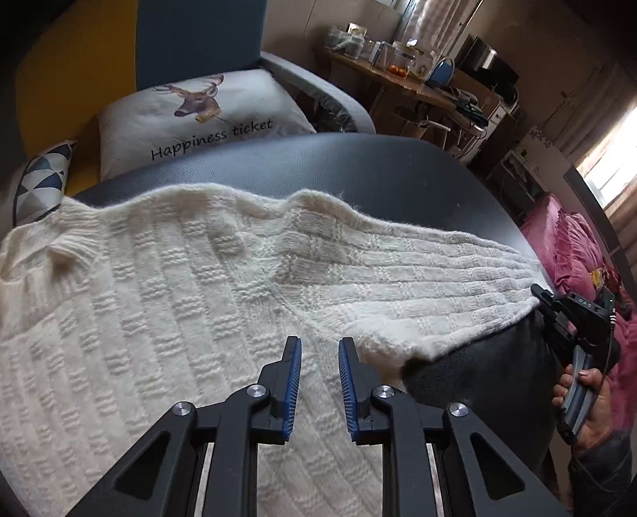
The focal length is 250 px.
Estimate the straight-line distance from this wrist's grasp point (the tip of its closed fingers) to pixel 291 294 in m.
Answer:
0.043

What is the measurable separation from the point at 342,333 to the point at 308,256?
0.196 ft

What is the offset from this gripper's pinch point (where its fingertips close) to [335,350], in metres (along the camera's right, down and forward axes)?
(0.011, 0.010, 0.017)

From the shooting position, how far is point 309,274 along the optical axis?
0.560 ft

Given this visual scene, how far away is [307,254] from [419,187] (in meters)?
0.220

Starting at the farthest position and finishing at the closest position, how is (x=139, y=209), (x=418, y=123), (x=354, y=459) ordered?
(x=418, y=123) > (x=139, y=209) > (x=354, y=459)

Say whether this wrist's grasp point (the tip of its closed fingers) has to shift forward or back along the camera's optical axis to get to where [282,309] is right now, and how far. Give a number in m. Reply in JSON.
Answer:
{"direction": "forward", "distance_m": 0.023}

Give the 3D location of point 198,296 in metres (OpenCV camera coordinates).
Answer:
(-0.075, 0.011, 0.141)

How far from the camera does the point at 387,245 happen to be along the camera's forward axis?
0.212 m

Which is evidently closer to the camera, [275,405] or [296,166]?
[275,405]

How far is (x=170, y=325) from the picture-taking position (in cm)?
12.7

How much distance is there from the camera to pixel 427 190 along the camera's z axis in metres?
0.303

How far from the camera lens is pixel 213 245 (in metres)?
0.159

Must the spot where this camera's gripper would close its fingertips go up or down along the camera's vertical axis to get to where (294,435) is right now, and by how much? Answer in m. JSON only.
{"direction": "down", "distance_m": 0.052}

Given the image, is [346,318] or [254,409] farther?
[346,318]

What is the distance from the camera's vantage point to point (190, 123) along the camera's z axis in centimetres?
38.4

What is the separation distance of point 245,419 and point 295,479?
0.259 ft

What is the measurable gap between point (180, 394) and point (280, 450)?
0.208 feet

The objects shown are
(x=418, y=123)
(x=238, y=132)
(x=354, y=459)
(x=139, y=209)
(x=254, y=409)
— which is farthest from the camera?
(x=418, y=123)

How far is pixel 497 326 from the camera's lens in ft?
0.695

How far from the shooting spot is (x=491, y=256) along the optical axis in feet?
0.899

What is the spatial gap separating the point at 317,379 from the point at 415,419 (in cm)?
8.2

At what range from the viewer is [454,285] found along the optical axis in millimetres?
217

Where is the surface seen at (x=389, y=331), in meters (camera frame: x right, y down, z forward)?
(0.047, 0.034, 0.155)

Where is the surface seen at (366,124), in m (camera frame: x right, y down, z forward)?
(0.099, -0.317, 0.426)

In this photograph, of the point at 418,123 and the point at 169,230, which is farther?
the point at 418,123

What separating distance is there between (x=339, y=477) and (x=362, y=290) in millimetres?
130
